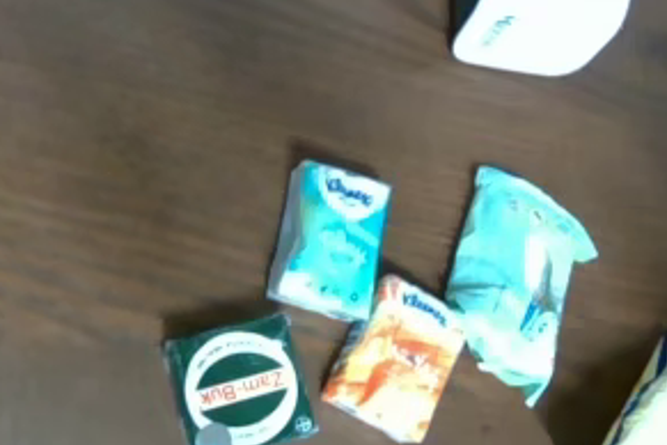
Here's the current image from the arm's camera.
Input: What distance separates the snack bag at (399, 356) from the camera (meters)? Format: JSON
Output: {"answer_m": 0.376}
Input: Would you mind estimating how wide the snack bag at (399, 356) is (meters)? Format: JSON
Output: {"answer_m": 0.054}
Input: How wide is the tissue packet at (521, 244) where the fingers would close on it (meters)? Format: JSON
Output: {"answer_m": 0.060}
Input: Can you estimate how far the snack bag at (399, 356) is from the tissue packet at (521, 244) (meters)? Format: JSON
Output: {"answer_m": 0.094}
